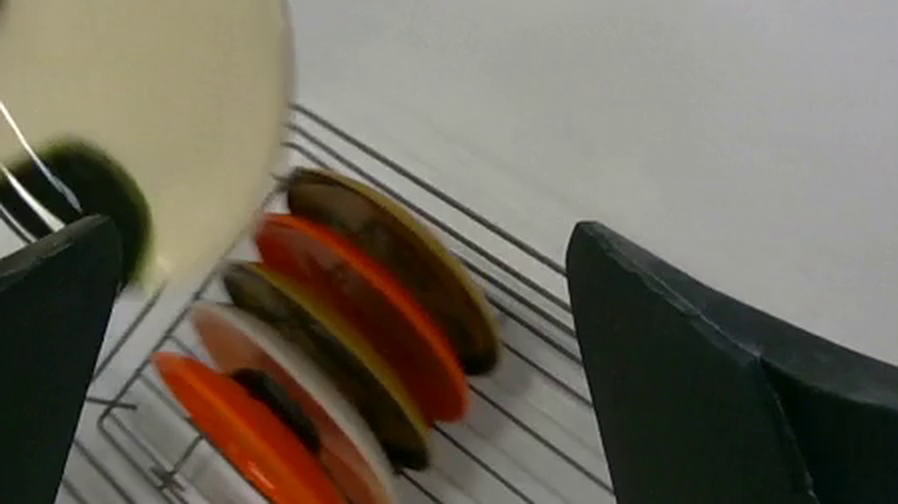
The cream plate at pixel [119, 89] left or right of gripper?
A: right
B: left
B
In the image, to move the cream plate at pixel [119, 89] to the orange plate at pixel [297, 245], is the direction down or up?
A: up
B: down
B
What lateral direction should the gripper take to retreat from the orange plate at pixel [297, 245]?
A: left
B: right
B
